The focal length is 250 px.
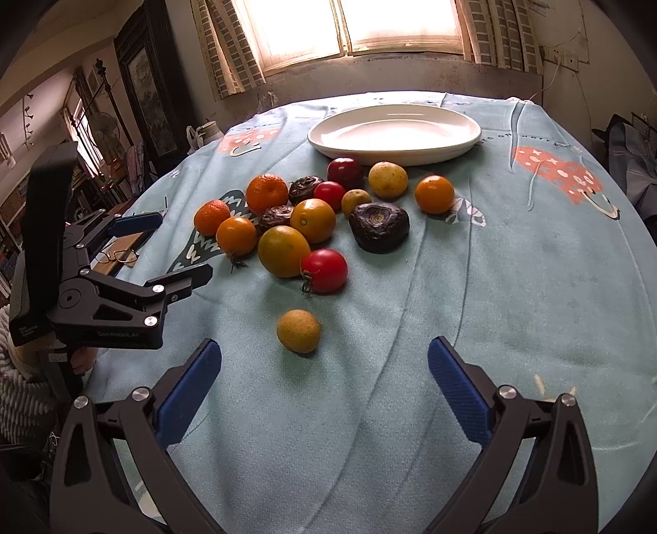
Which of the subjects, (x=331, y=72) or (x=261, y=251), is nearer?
(x=261, y=251)

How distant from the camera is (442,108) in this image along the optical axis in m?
0.345

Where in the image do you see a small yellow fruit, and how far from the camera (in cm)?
[299,331], 13.9 cm

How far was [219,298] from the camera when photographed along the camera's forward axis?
0.649 ft

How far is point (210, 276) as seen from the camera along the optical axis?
173mm

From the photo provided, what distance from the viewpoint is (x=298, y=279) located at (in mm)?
191

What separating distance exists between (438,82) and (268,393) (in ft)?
4.145

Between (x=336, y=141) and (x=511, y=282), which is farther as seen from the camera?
(x=336, y=141)

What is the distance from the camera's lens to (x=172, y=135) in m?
1.338

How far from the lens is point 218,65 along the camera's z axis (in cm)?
87.7

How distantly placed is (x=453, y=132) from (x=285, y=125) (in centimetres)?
34.8

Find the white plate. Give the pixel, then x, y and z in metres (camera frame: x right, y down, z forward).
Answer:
[394,134], at (0.110, -0.212, 0.350)

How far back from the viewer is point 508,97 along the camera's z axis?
0.704 m

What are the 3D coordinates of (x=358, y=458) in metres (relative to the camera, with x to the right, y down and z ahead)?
(0.016, 0.093, 0.097)

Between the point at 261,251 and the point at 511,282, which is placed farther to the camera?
the point at 261,251

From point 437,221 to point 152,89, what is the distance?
1.945m

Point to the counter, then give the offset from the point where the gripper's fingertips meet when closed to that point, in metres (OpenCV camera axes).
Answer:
[513, 288], offset (0.126, -0.023, 0.006)

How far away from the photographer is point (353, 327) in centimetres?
15.1

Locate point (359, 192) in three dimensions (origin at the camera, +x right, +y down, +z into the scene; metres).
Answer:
(0.031, -0.068, 0.221)

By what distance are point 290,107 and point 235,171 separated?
487 millimetres
